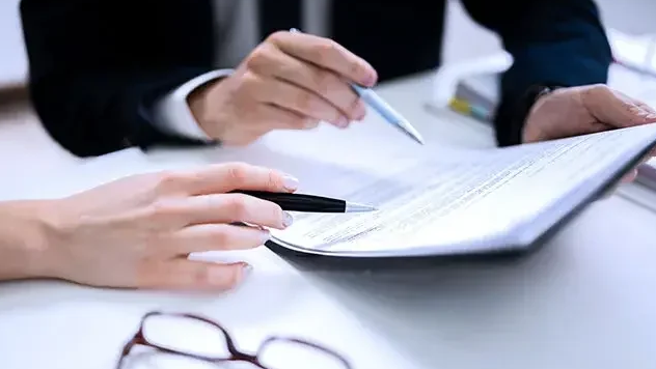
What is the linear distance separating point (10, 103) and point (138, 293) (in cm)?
201

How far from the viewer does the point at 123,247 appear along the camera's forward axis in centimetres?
46

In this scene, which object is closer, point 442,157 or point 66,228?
point 66,228

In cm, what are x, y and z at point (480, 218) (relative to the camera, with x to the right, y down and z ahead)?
(9, 2, 41)

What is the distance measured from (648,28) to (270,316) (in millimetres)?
1201

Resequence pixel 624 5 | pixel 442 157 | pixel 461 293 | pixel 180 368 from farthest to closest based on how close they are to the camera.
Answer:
pixel 624 5, pixel 442 157, pixel 461 293, pixel 180 368

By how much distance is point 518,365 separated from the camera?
16.2 inches

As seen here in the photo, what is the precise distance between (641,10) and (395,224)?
1.72 meters

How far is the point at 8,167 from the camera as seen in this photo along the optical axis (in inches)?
71.1

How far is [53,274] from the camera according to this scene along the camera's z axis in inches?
18.6

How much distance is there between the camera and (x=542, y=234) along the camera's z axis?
36cm

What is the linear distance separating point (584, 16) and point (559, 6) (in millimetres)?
34

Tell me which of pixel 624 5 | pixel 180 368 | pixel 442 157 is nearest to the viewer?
pixel 180 368

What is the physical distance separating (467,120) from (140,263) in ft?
1.47

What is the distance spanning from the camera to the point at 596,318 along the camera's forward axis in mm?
456

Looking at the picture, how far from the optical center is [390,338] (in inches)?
16.9

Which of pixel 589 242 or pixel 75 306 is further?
pixel 589 242

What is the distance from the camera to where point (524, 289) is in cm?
48

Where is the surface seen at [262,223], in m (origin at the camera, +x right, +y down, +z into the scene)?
(-0.04, 0.03, 0.47)

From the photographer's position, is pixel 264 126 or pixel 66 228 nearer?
pixel 66 228

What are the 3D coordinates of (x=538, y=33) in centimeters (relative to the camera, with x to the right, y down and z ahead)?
(25, -18, 85)

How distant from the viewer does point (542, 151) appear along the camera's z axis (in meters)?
0.51

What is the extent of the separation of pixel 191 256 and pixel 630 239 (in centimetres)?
34
